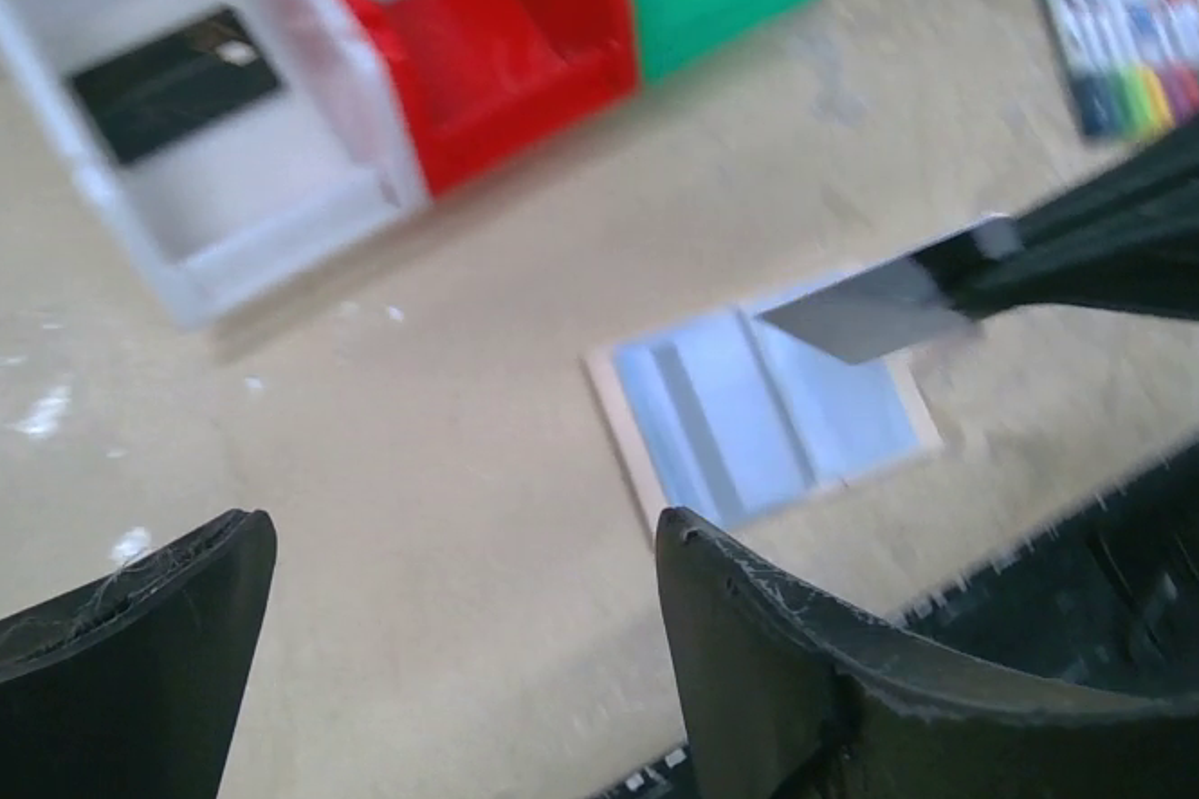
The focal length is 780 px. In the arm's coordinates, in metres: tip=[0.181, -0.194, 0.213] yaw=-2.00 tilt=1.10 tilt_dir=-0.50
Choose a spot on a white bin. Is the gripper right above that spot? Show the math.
White bin: at (291, 179)
Going straight down, the gripper lands at: (416, 569)
Gap right in the picture ≈ -0.066 m
Gap up in the picture ≈ 0.178 m
Picture right, in the arm's axes = (cos(yaw), sin(yaw)) = (cos(-2.00), sin(-2.00)) = (-0.416, -0.909)
Picture up, in the arm's axes = (-sin(yaw), cos(yaw)) = (0.909, -0.416)
Move = gap right × picture right + gap up × picture up = -0.066 × (-0.416, -0.909) + 0.178 × (0.909, -0.416) = (0.189, -0.014) m
New position = tip + move = (0.181, -0.194) + (0.189, -0.014) = (0.370, -0.208) m
Distance to move = √(0.189² + (-0.014)²) = 0.190 m
Lined up (within 0.02 m)? 0.190 ≥ 0.02, so no
